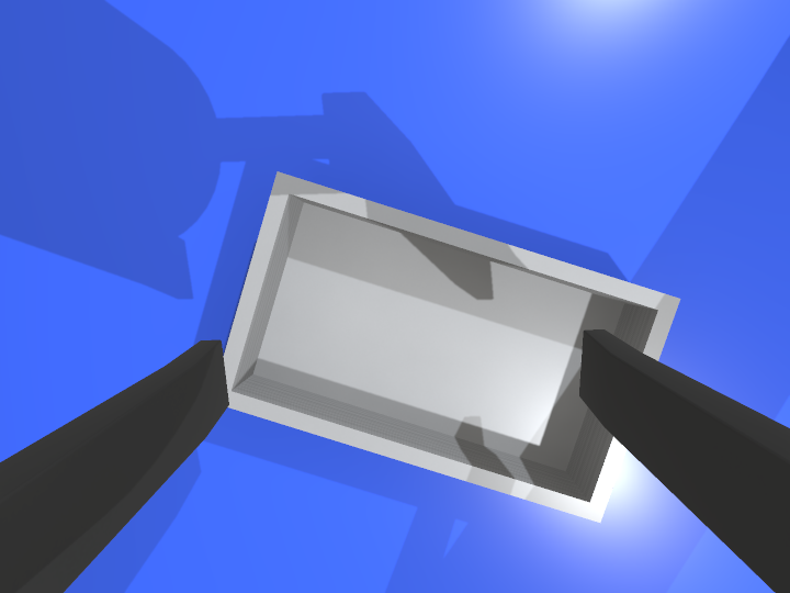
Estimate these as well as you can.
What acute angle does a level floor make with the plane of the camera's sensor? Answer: approx. 4 degrees
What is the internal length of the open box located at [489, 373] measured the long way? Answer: approx. 13.6 cm
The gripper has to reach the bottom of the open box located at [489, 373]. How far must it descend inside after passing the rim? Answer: approx. 2.7 cm
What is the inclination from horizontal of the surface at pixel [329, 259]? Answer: approx. 0 degrees
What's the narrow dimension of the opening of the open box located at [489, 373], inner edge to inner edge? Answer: approx. 7.4 cm
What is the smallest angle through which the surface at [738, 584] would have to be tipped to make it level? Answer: approx. 0 degrees
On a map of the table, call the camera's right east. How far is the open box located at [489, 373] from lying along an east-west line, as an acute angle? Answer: approx. 17 degrees
